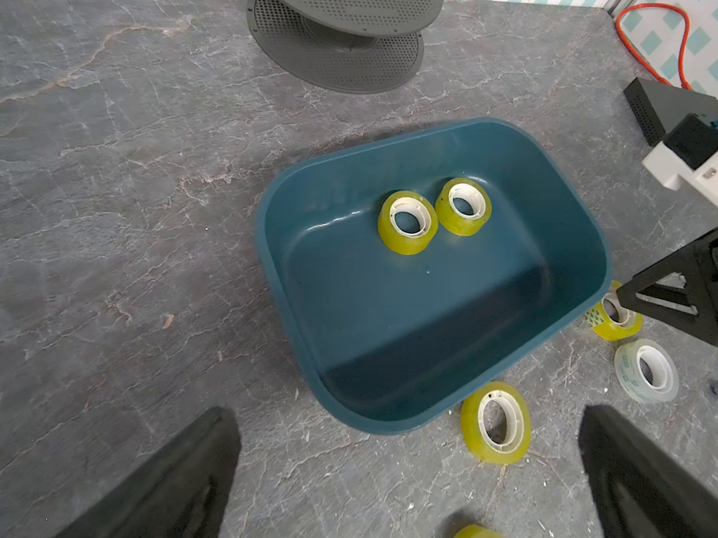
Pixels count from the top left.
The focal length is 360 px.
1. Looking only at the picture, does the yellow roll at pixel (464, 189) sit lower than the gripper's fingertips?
no
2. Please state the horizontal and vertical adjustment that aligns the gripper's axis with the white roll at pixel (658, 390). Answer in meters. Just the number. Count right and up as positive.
0.208, -0.158
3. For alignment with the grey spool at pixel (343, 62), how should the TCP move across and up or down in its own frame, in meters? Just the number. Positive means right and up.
-0.063, 0.059
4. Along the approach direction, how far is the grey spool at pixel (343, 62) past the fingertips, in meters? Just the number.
0.354
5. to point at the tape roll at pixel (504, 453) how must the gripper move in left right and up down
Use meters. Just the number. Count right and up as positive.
0.066, -0.143
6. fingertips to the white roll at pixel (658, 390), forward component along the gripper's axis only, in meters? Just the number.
0.143
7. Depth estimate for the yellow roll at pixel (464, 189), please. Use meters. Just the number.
0.330
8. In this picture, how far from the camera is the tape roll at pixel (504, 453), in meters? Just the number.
0.235
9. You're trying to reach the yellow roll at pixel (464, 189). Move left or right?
right
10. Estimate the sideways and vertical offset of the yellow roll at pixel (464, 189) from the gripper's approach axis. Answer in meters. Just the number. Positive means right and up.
0.057, -0.034
